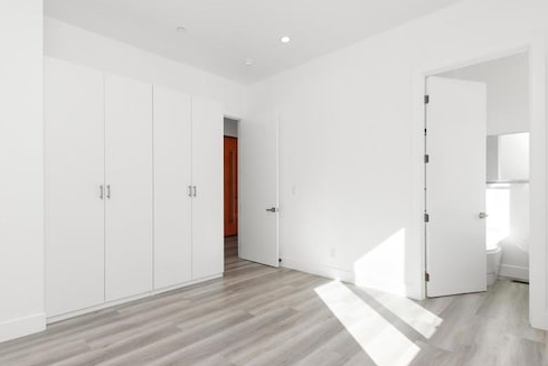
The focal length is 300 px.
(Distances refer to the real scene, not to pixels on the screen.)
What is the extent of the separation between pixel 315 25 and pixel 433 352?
3254mm

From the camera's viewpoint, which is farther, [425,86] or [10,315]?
[425,86]

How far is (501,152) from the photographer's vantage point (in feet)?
14.0

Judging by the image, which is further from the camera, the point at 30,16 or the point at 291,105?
the point at 291,105

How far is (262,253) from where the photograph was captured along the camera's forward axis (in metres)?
4.65

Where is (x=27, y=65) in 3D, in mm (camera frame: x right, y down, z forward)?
(-2063, -980, 2306)

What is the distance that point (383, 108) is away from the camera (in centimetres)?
358

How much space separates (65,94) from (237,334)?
8.61 feet

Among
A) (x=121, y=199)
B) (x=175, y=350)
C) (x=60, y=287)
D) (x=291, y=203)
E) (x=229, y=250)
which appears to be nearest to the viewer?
(x=175, y=350)

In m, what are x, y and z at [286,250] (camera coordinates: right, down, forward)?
(0.17, 1.02, 4.50)

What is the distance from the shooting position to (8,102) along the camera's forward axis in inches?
86.5

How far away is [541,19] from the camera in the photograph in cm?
268

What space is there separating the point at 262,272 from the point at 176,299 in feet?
4.60

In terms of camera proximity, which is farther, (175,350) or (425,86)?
(425,86)

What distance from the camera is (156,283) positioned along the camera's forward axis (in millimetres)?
3242

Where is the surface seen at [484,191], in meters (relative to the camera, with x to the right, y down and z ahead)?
(2.40, 0.11, 3.65)

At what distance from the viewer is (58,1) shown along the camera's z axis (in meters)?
2.70

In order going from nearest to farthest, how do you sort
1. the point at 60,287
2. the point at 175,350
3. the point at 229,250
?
the point at 175,350 < the point at 60,287 < the point at 229,250

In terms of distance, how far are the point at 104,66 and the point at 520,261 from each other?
5678 mm

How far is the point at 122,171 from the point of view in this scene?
2.98m

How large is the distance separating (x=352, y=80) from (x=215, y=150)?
77.9 inches

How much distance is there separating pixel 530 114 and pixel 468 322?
6.10 feet

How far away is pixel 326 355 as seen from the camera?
2.13 m
